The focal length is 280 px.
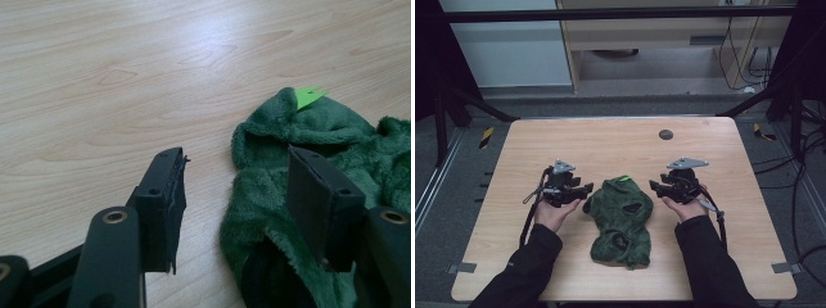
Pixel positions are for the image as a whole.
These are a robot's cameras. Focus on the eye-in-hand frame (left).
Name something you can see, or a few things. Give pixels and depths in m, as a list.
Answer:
- fleece (347, 159): 0.178 m

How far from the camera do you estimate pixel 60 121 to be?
0.198 meters

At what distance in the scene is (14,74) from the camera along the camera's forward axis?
0.712 ft

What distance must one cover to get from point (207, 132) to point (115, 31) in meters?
0.139

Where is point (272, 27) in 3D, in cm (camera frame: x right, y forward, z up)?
(7.0, 28.8, 13.2)

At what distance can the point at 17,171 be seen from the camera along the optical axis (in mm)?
175

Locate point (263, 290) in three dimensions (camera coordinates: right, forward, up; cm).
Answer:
(2.8, 13.2, -6.5)

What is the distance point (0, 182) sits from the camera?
6.68 inches

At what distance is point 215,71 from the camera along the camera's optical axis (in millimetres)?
244

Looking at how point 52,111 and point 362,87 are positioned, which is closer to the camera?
point 52,111

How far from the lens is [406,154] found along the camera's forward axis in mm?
177

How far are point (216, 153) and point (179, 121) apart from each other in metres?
0.038

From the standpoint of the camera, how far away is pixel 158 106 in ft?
0.707

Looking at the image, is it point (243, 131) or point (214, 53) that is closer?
point (243, 131)

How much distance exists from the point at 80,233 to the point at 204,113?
120mm

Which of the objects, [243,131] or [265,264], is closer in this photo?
[265,264]

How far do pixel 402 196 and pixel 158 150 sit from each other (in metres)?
0.151

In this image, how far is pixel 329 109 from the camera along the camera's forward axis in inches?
7.78
